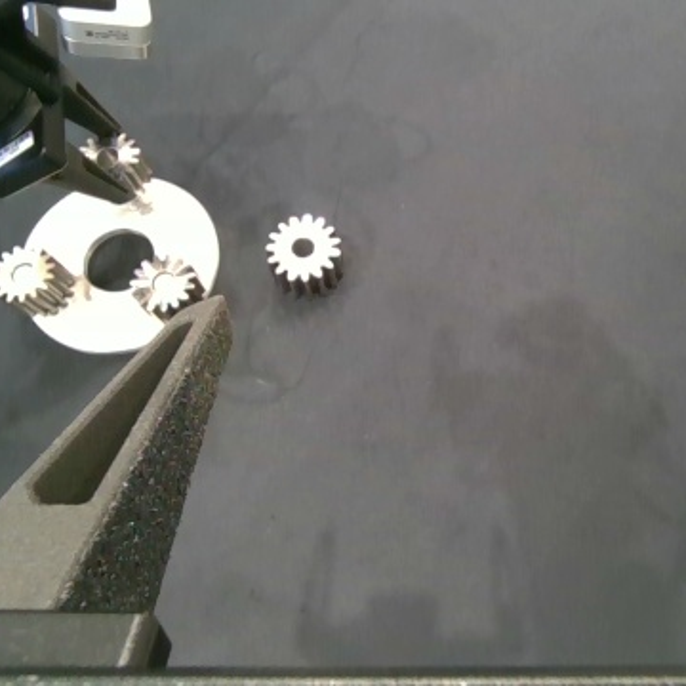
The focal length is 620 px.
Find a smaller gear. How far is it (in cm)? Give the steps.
Location: (168, 288)
Endpoints: (138, 300), (191, 269)
Size in the image = √((191 - 138)² + (300 - 269)²) = 61 px
Physical size ≈ 3.9 cm
Depth = focal length × physical size / size in the image = 620 × 3.9 / 61 = 39.6 cm
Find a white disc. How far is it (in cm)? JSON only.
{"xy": [101, 324], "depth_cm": 41.7}
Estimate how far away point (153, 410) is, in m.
0.092
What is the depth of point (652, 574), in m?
0.377
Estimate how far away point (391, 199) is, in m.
0.463
